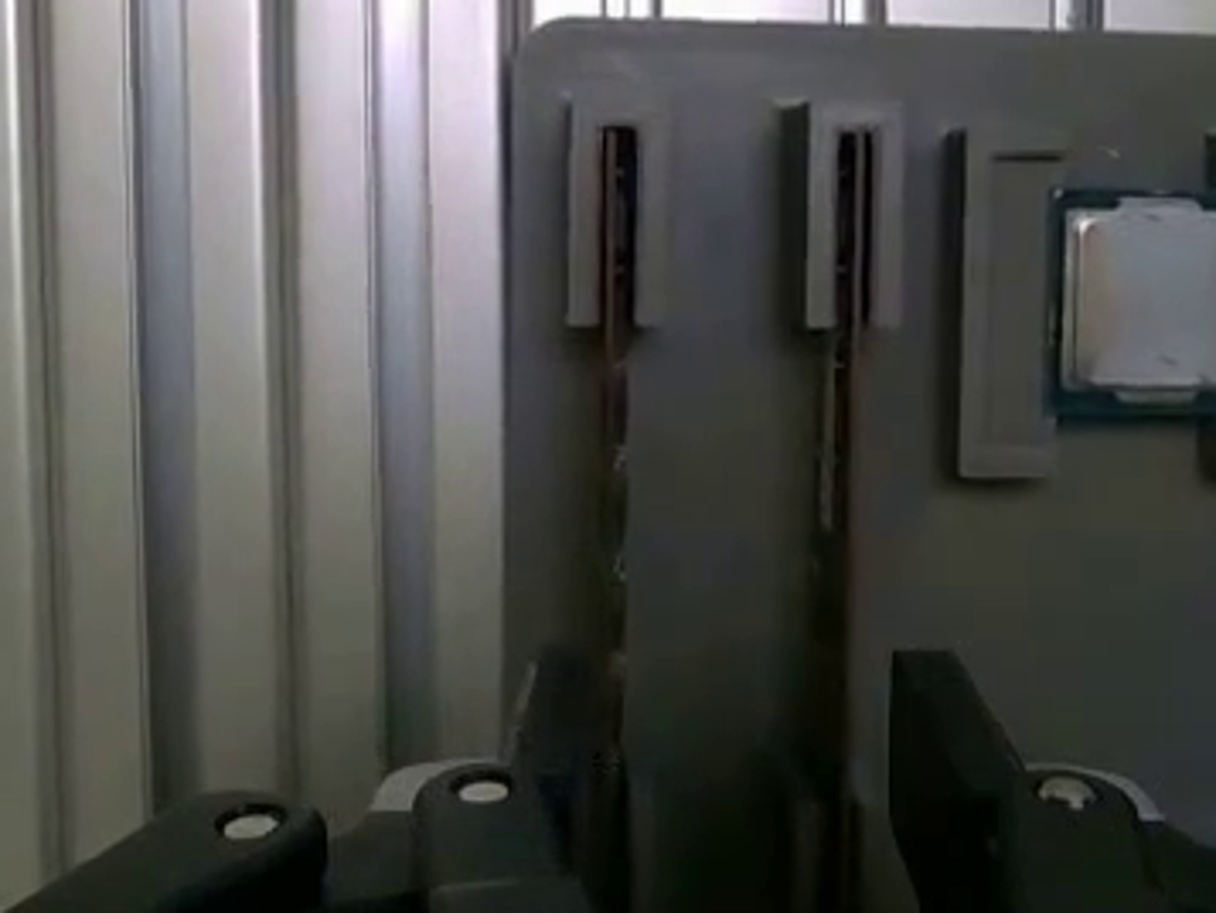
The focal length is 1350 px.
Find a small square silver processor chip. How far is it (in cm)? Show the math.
Position in the image: (1159, 267)
Edge pixels: (1153, 402), (1158, 194)
Apparent size = √((1158 - 1153)² + (402 - 194)²) = 208 px
Actual size ≈ 3.4 cm
Depth = focal length · actual size / apparent size = 1350 · 3.4 / 208 = 22.1 cm
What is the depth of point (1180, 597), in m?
0.233
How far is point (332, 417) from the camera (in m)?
0.226
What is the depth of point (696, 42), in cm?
22.2
